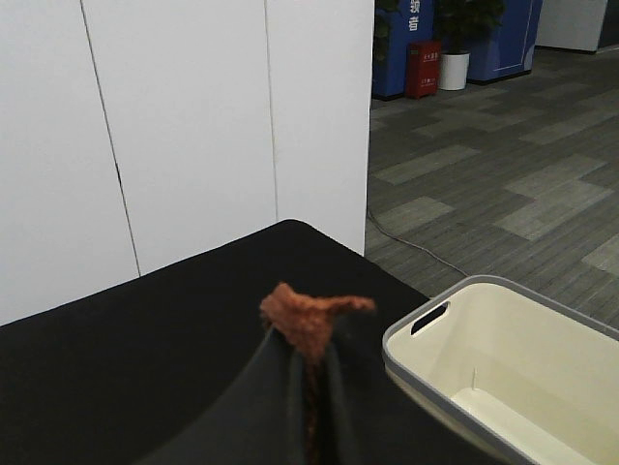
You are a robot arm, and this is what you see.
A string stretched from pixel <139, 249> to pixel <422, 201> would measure 2.12 meters.
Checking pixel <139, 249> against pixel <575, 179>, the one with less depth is pixel <139, 249>.
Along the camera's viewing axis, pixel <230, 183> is 1.20 meters out.
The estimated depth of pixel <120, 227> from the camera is 1.05 meters.
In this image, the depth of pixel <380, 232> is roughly 2.59 meters.
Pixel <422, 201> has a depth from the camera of 2.91 meters.
